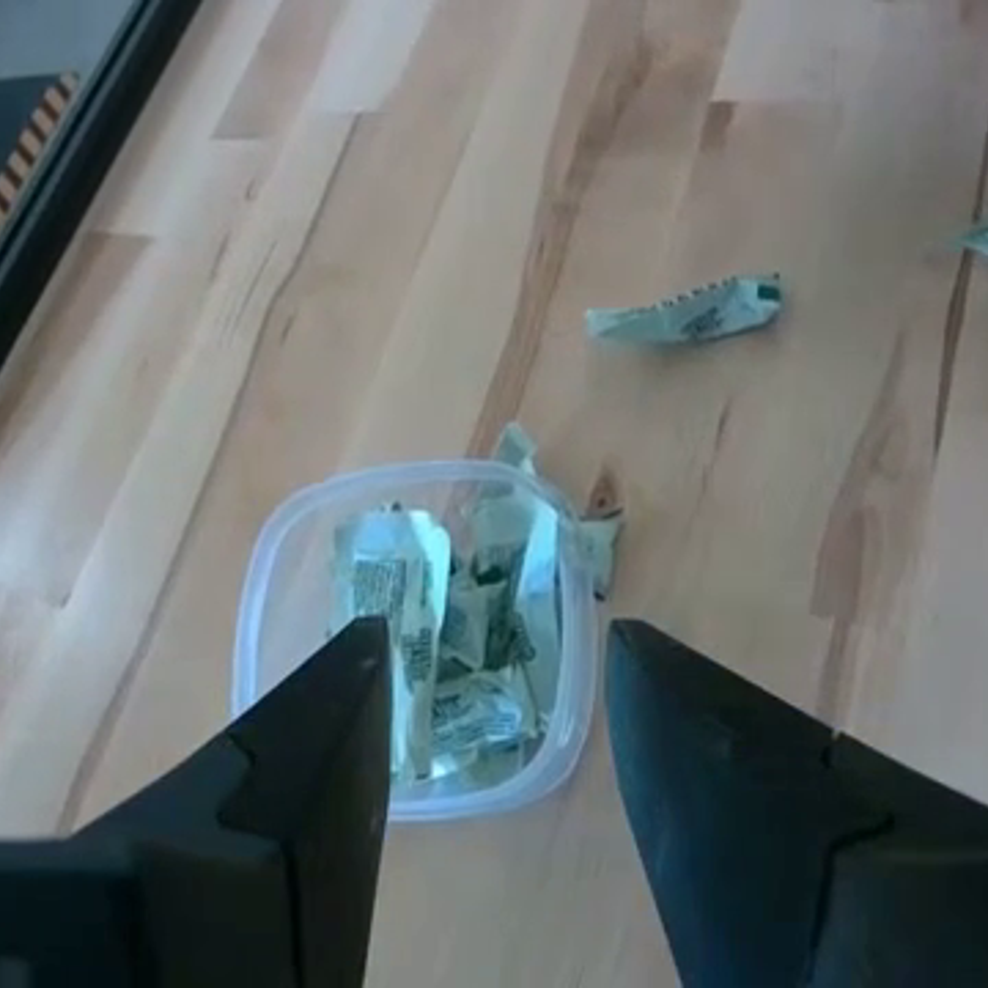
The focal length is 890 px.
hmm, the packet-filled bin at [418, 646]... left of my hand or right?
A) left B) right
A)

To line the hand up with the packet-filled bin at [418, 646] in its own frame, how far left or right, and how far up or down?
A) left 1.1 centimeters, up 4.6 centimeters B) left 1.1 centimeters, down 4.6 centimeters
B)

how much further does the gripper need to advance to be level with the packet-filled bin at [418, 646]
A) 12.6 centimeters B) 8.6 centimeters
B)

